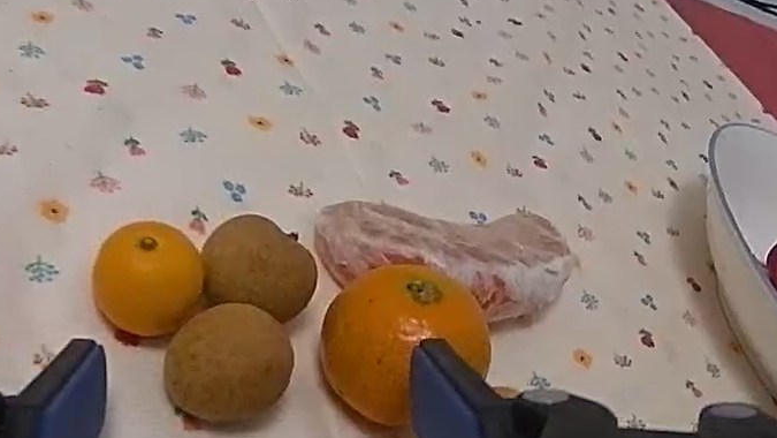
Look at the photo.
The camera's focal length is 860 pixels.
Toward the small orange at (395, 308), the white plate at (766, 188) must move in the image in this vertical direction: down.
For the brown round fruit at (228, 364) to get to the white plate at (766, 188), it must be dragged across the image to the right.
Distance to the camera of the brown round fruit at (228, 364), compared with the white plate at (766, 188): closer.
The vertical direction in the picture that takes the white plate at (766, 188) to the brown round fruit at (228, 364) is down.
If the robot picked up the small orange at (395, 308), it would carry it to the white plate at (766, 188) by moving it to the right in the frame.
